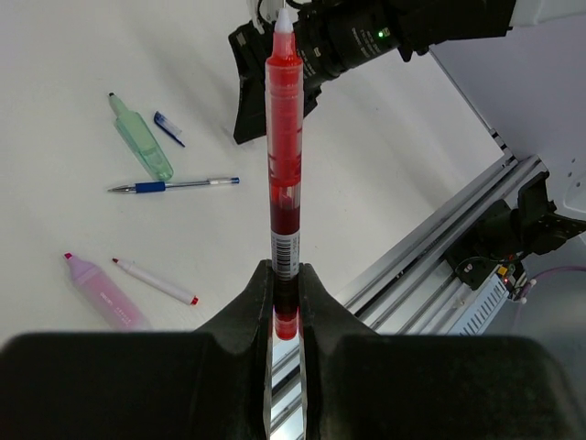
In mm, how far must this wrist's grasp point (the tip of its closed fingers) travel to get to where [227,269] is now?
241

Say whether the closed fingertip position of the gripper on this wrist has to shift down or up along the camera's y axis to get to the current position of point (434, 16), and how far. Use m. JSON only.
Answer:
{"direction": "up", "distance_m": 0.167}

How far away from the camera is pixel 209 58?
468 millimetres

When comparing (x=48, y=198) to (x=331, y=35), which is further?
(x=48, y=198)

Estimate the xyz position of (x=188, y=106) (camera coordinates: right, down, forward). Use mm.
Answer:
(-128, -140, 428)

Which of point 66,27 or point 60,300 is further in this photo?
point 66,27

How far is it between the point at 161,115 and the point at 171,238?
14.7cm

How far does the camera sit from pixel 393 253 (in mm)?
485

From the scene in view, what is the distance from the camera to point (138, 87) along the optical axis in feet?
1.341

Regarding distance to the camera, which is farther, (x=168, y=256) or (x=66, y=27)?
(x=66, y=27)

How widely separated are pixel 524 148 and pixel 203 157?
0.694m

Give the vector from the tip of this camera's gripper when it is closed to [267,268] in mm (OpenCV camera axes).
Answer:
(-8, -3, -19)

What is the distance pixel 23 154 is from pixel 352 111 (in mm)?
422

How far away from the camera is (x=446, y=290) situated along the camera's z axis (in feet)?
1.640

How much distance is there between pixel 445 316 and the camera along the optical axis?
480mm

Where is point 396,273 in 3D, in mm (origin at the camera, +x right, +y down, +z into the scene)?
(137, 67, 477)

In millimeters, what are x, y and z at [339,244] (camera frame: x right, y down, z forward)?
(57, 26, 452)

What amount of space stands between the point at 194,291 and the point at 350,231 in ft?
0.698

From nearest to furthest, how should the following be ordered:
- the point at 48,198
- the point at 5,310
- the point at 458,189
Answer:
the point at 5,310 < the point at 48,198 < the point at 458,189

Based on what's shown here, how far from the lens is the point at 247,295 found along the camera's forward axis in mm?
102

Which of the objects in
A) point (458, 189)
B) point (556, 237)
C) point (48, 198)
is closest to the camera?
point (48, 198)

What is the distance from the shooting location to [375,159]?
53.3cm

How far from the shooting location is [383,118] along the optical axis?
574mm

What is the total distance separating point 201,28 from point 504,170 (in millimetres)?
604

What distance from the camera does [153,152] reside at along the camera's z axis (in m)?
0.379

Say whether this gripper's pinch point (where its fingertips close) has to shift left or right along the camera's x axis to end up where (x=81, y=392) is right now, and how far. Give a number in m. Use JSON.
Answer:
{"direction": "left", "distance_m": 0.016}

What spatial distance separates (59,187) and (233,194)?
0.171 metres
